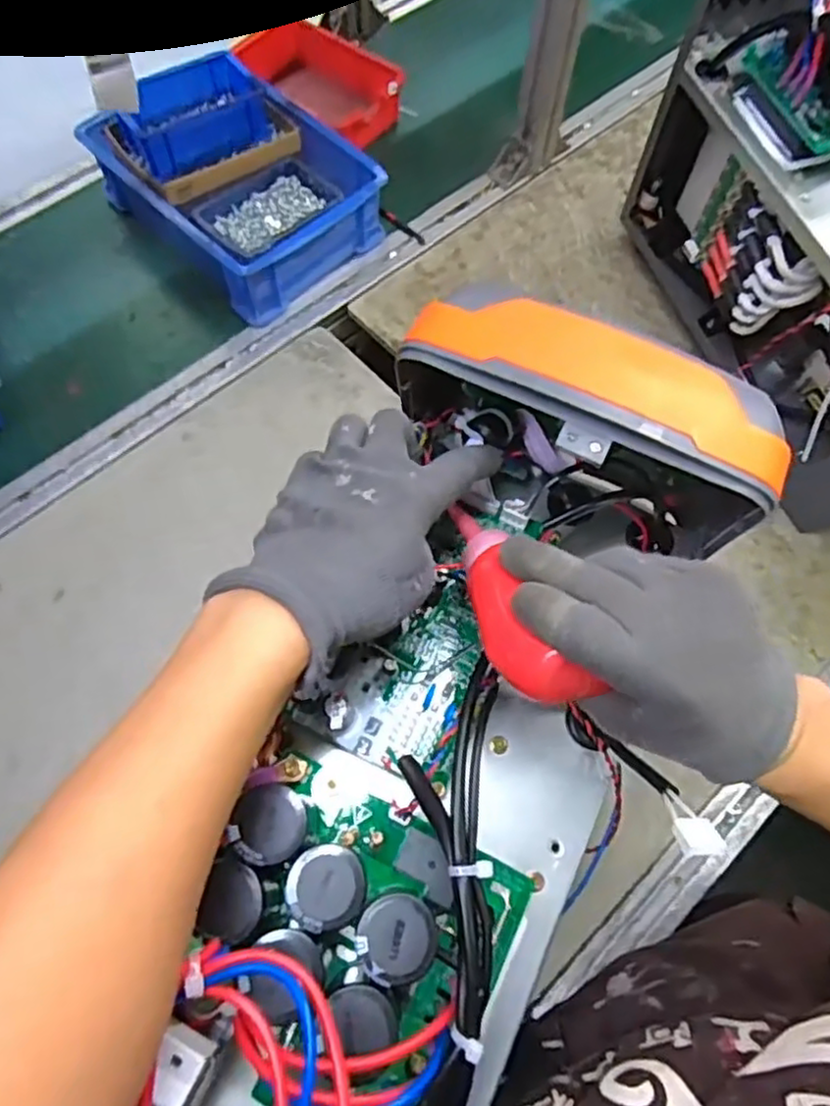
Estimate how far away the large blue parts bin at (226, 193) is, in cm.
76.7
